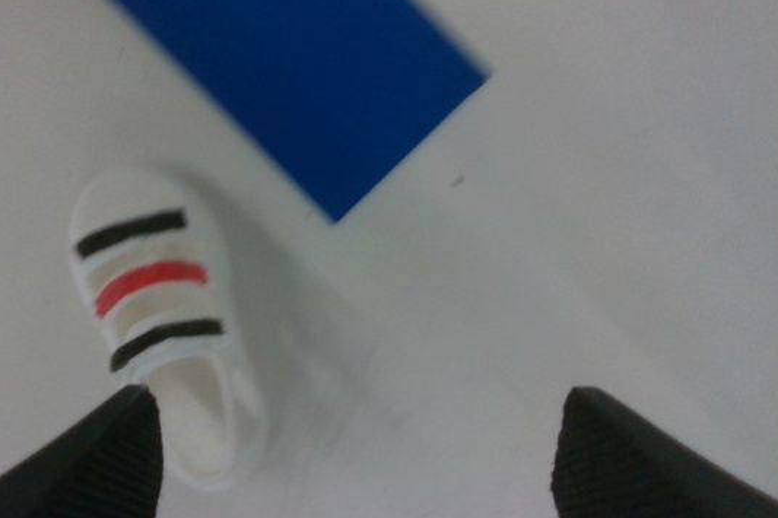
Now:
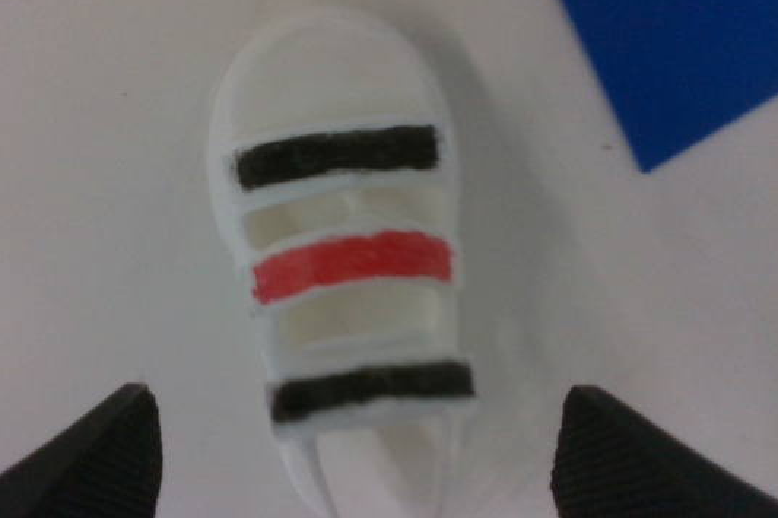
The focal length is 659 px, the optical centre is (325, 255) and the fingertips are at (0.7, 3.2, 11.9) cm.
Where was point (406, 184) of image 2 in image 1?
[176, 237]
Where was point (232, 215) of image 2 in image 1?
[83, 279]
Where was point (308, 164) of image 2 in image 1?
[115, 237]
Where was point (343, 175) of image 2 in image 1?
[136, 238]
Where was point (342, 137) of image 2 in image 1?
[131, 220]
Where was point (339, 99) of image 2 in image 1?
[137, 204]
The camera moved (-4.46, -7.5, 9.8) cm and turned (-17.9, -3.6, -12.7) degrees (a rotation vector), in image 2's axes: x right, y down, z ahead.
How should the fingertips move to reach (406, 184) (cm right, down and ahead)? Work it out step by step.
Same point in image 1: (176, 237)
Lens distortion: small
Corrected for the turn = (176, 237) rotated by (17.9, 3.6, 12.7) degrees = (242, -5)
Shift in y = -5 - 184 = -189 px
Pixels from centre = -5 - 255 = -260 px
Depth = (focal length * move down - pixels from centre * move ahead) / shift = (659 * (-7.5) - (-260) * 9.8) / (-189) = (-4942.5 - (-2548)) / (-189) = -2394.5 / (-189) = 12.7 cm
Right of the camera = (x - centre x) * depth / focal length = (406 - 325) * 12.7 / 659 = 1.6 cm
Down from the camera = (y - centre y) * depth / focal length = (184 - 255) * 12.7 / 659 = -1.4 cm
From the fingertips = (right, down, depth) - fingertips = (1.6, -1.4, 12.7) - (0.7, 3.2, 11.9) = (0.9, -4.6, 0.8) cm
Would the fingertips close on that exact spot? no
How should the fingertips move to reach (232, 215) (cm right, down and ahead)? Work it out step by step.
Same point in image 1: (83, 279)
Lens distortion: small
Corrected for the turn = (83, 279) rotated by (17.9, 3.6, 12.7) degrees = (142, 20)
Shift in y = 20 - 215 = -195 px
Pixels from centre = 20 - 255 = -235 px
Depth = (focal length * move down - pixels from centre * move ahead) / shift = (659 * (-7.5) - (-235) * 9.8) / (-195) = (-4942.5 - (-2303)) / (-195) = -2639.5 / (-195) = 13.5 cm
Right of the camera = (x - centre x) * depth / focal length = (232 - 325) * 13.5 / 659 = -1.9 cm
Down from the camera = (y - centre y) * depth / focal length = (215 - 255) * 13.5 / 659 = -0.8 cm
From the fingertips = (right, down, depth) - fingertips = (-1.9, -0.8, 13.5) - (0.7, 3.2, 11.9) = (-2.6, -4.0, 1.6) cm
Would the fingertips close on that exact spot? no
